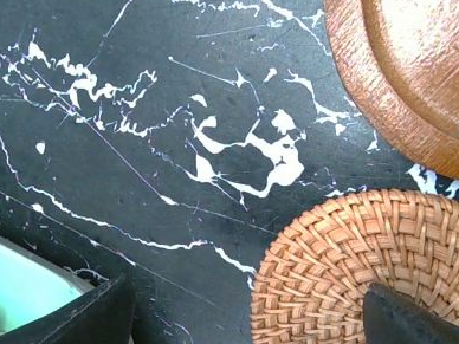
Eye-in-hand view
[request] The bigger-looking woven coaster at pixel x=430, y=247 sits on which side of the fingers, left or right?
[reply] Right
